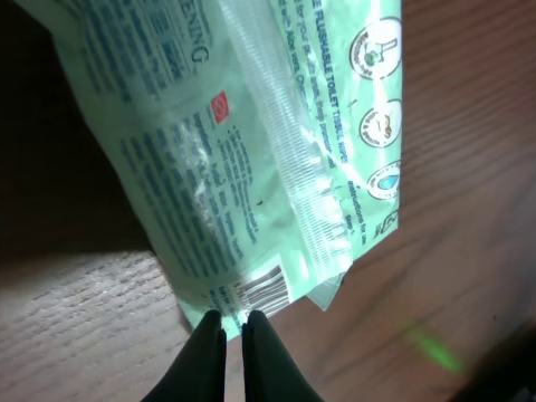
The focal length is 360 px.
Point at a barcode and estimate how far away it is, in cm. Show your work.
Position in the image: (264, 292)
Edges: (249, 304), (285, 284)
Size in pixels = sqrt((285 - 249)^2 + (304 - 284)^2) = 41 px
Real size: about 1.1 cm
Distance = focal length * real size / size in pixels = 360 * 1.1 / 41 = 9.7 cm
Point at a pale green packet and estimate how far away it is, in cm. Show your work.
Position in the image: (197, 117)
Edges: (117, 172), (290, 80)
Size in pixels = sqrt((290 - 117)^2 + (172 - 80)^2) = 196 px
Real size: about 4.2 cm
Distance = focal length * real size / size in pixels = 360 * 4.2 / 196 = 7.7 cm
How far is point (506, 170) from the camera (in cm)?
18.6
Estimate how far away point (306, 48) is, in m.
0.078
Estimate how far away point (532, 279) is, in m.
0.271
